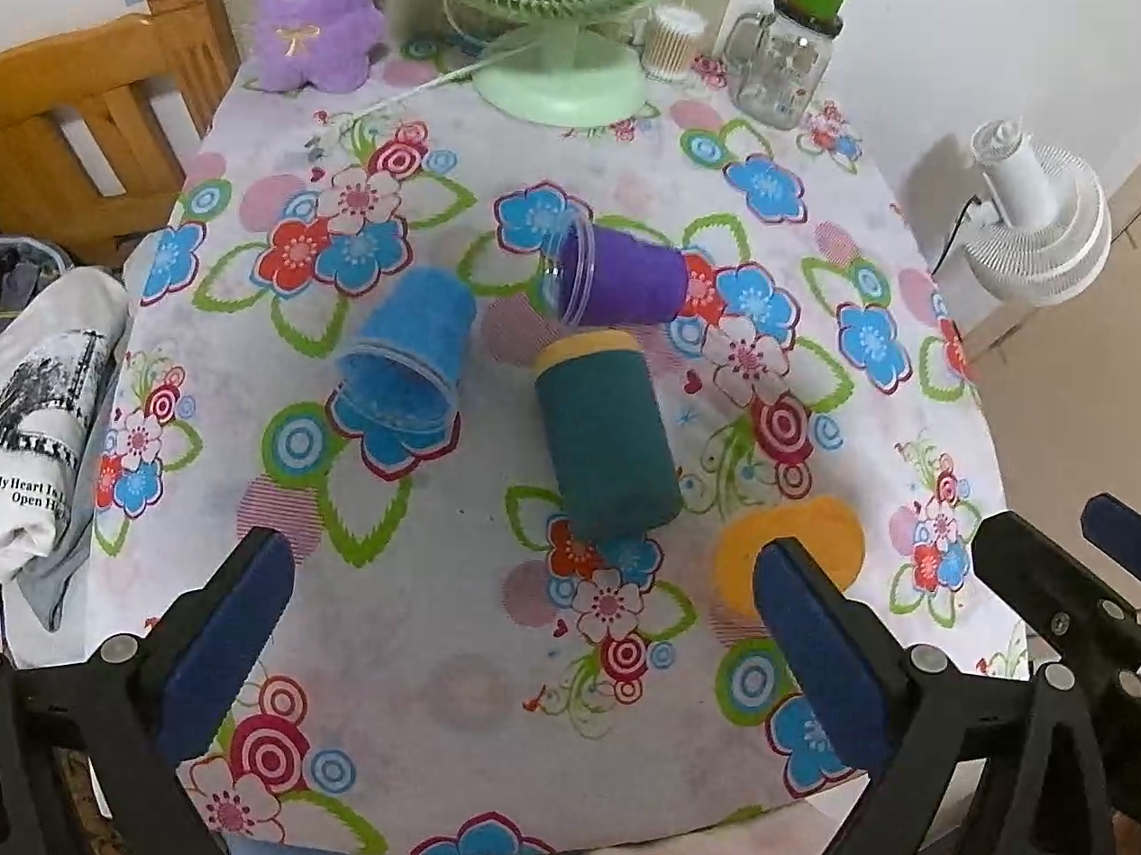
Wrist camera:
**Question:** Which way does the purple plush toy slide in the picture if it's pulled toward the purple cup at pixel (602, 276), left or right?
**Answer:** Right.

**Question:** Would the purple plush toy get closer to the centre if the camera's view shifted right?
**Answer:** No.

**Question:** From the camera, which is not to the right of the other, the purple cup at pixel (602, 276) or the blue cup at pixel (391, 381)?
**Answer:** The blue cup.

